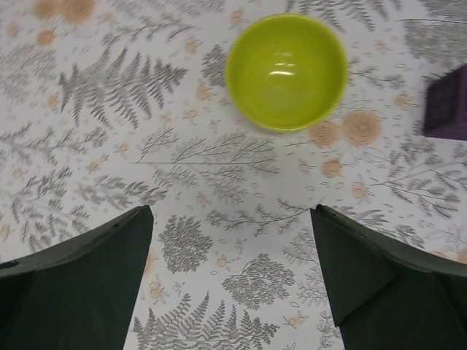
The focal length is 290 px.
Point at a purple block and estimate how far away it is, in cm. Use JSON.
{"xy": [446, 95], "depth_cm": 26.5}
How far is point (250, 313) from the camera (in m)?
0.299
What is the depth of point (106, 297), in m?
0.099
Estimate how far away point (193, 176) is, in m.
0.316
